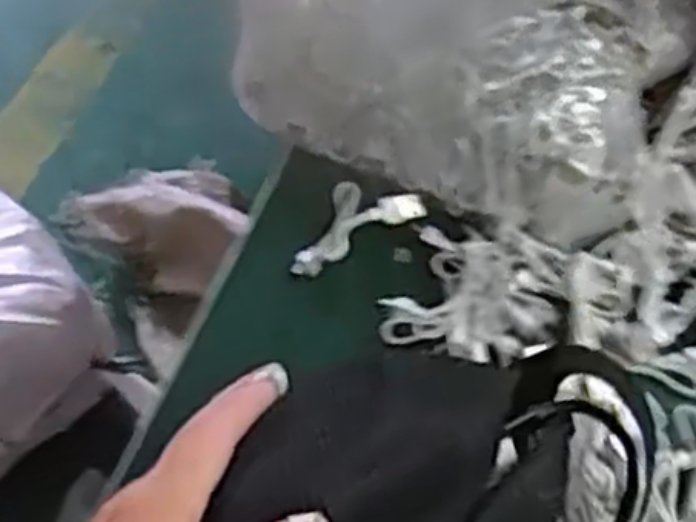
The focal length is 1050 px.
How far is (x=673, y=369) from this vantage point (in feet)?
1.67

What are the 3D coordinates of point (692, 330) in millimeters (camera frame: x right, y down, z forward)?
(169, 34, 515)

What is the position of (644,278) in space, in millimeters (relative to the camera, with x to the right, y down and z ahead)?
(147, 9, 519)

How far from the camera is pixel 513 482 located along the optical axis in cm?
38.9

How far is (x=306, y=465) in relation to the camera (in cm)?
38.0

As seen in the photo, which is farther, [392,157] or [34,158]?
[34,158]

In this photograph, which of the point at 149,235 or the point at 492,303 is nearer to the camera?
the point at 492,303

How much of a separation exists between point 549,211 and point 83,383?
711 mm

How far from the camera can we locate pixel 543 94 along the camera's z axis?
1.630 feet

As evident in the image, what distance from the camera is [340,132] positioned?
54.5 cm

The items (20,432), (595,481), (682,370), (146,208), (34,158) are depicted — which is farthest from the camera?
(34,158)

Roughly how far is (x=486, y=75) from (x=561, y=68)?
36mm

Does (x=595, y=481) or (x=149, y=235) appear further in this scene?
(x=149, y=235)

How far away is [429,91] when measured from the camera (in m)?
0.51

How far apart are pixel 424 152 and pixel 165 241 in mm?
776

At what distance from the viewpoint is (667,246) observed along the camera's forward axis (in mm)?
523

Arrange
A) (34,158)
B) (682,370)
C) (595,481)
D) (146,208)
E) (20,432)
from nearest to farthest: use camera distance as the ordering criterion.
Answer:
(595,481), (682,370), (20,432), (146,208), (34,158)

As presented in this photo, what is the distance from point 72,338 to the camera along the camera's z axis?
43.06 inches

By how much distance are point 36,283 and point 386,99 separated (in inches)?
26.84

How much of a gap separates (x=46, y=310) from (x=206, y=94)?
575 mm

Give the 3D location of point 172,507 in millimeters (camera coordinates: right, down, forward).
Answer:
(-60, 84, 362)

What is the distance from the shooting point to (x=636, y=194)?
0.53 m

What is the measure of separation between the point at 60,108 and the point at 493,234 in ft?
3.31
